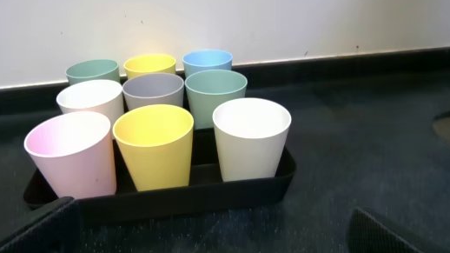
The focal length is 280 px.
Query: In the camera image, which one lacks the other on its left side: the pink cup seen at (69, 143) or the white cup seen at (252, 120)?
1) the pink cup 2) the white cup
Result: 1
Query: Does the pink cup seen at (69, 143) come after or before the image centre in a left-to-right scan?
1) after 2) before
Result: 2
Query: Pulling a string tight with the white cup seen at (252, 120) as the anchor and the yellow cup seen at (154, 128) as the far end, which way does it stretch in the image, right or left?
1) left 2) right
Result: 1
